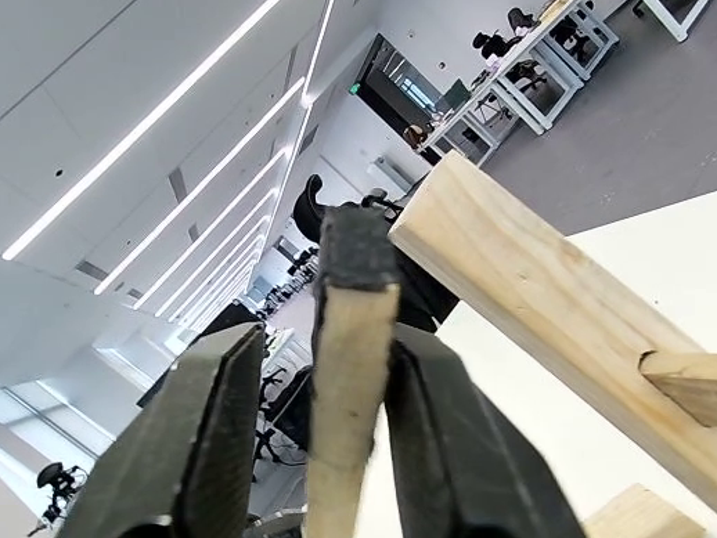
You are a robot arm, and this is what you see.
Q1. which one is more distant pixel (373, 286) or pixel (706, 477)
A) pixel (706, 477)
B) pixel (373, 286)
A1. A

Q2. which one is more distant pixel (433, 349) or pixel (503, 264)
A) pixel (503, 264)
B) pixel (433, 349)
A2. A

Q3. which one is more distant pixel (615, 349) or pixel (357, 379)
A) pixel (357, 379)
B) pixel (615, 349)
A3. B

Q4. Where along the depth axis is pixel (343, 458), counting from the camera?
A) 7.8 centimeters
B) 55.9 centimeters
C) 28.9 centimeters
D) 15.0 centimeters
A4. A

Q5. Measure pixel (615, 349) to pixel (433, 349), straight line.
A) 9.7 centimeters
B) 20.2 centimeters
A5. A

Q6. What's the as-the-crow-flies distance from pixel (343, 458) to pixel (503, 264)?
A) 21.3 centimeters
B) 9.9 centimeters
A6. B

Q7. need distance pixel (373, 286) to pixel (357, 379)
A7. 1.7 centimeters

